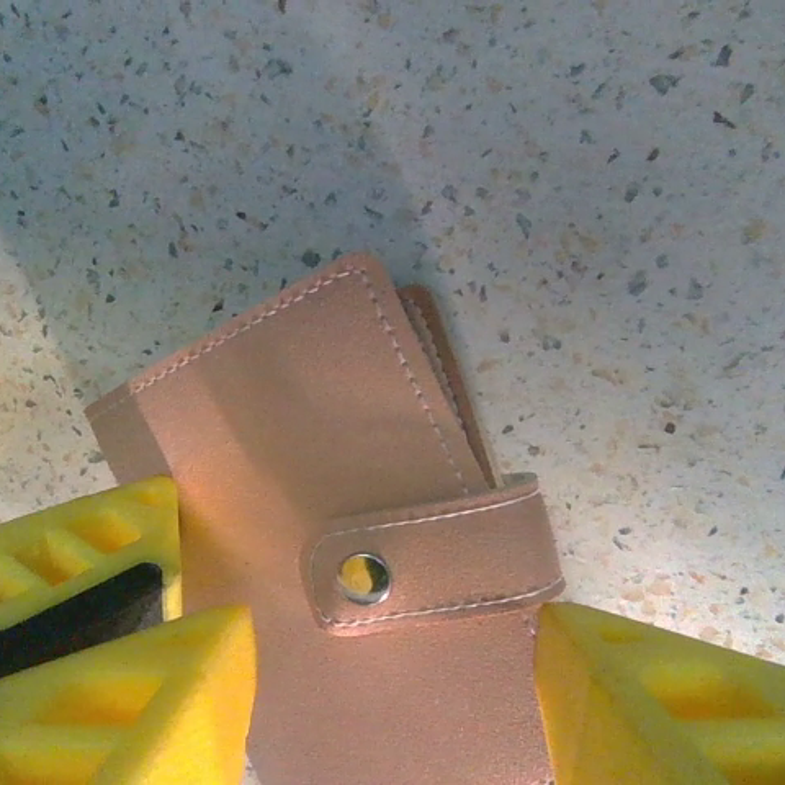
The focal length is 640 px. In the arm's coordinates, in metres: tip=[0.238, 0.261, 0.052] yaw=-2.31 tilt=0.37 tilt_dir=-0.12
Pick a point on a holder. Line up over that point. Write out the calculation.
Holder: at (334, 442)
Going straight down, the gripper lands at: (416, 584)
Offset right in the picture: about -0.016 m
Offset up in the picture: about 0.023 m
Picture right, in the arm's axes = (cos(yaw), sin(yaw)) = (cos(-2.31), sin(-2.31)) = (-0.674, -0.739)
Picture up, in the arm's axes = (-sin(yaw), cos(yaw)) = (0.739, -0.674)
Move = offset right * picture right + offset up * picture up = -0.016 * (-0.674, -0.739) + 0.023 * (0.739, -0.674) = (0.028, -0.004) m
New position = tip + move = (0.238, 0.261) + (0.028, -0.004) = (0.266, 0.257) m
Length of the move = sqrt(0.028^2 + (-0.004)^2) = 0.028 m
Already lined up (within 0.02 m)? 0.028 >= 0.02, so no
